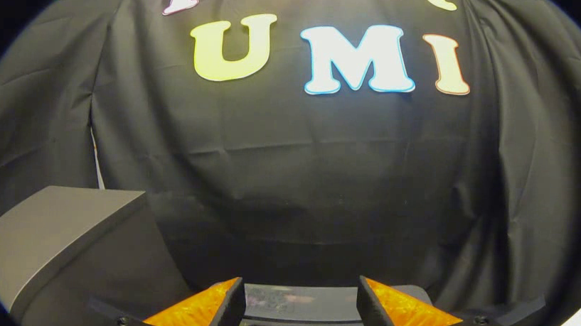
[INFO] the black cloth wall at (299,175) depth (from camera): 77.0 centimeters.
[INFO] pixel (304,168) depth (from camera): 76.6 centimeters.
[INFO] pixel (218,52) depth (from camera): 73.7 centimeters.
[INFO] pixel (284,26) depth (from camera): 70.4 centimeters.
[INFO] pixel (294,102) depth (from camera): 74.6 centimeters.
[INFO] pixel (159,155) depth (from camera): 80.8 centimeters.
